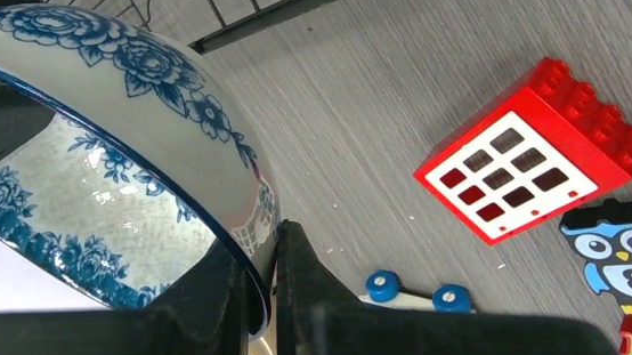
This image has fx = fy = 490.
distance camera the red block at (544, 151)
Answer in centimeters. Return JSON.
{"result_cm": 23.8}

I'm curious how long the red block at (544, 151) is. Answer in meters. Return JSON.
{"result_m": 0.098}

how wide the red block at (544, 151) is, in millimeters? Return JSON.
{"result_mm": 66}

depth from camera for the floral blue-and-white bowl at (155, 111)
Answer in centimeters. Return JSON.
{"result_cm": 10.2}

